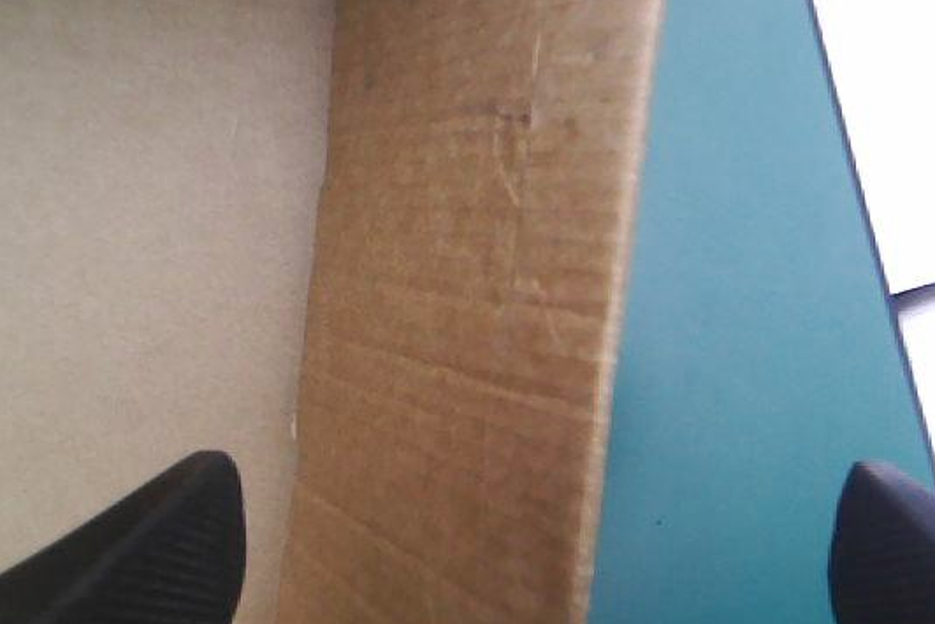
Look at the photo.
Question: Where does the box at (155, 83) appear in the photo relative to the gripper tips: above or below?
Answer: Above

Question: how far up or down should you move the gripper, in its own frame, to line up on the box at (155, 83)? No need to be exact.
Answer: 4 centimetres up

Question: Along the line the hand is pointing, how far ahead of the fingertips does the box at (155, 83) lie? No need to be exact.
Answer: 12 centimetres

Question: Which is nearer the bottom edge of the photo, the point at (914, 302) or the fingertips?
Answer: The fingertips

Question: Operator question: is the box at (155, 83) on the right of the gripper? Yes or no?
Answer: No

